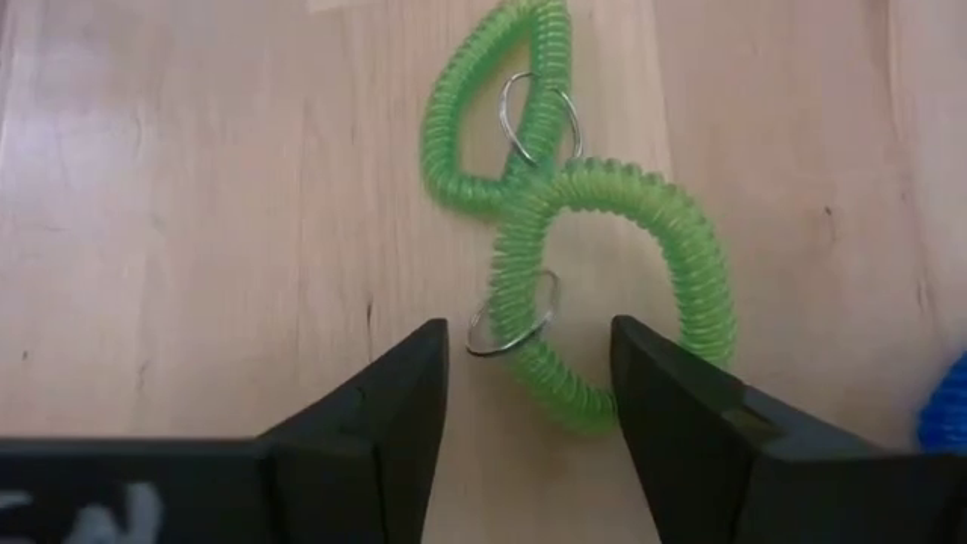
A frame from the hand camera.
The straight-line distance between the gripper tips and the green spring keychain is 3.5 centimetres.
